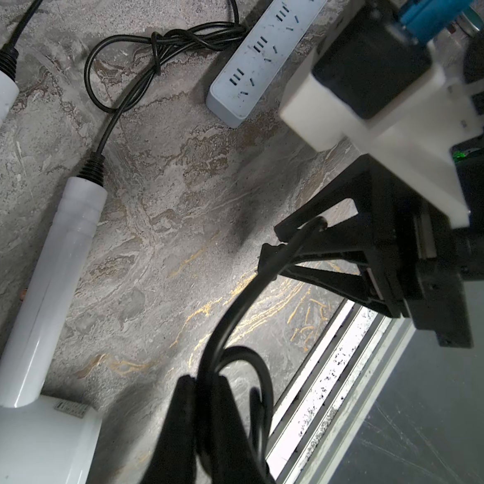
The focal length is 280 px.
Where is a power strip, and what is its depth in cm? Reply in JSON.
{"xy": [246, 76], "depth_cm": 26.8}
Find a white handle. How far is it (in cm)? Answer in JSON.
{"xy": [25, 363], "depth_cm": 20.1}
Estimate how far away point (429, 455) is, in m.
0.309
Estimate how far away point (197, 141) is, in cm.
28.1
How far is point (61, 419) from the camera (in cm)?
20.2
